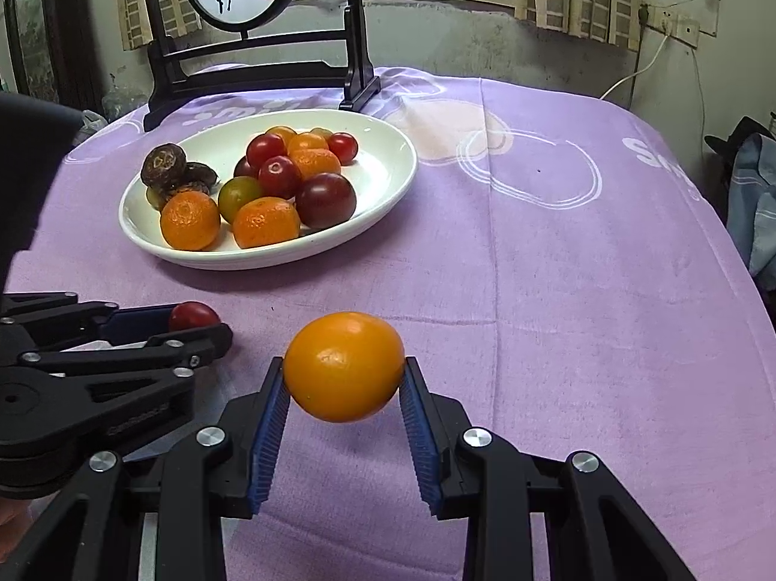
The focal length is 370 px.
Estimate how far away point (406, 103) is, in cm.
43.5
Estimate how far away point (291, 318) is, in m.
0.215
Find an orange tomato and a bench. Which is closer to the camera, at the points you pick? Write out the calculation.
Orange tomato: at (341, 367), depth: about 10.1 cm
Bench: at (553, 286), depth: about 21.2 cm
Compare the depths: 10.1 < 21.2
Answer: orange tomato
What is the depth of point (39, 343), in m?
0.120
